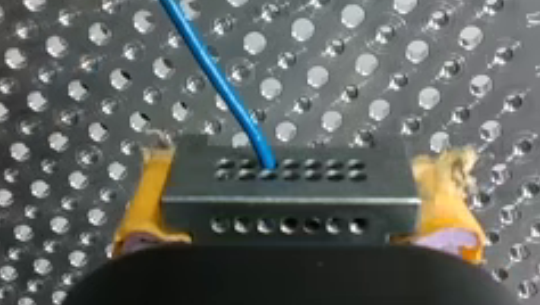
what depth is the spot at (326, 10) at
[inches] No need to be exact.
11 inches, roughly.
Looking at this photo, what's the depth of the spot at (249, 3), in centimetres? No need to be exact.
About 28 centimetres.
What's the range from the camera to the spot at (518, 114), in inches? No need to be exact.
Around 11 inches.
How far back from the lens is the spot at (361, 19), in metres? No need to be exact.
0.28 metres from the camera.
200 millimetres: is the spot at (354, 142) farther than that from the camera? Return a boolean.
True
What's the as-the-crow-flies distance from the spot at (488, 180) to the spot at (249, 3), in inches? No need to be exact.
roughly 5 inches
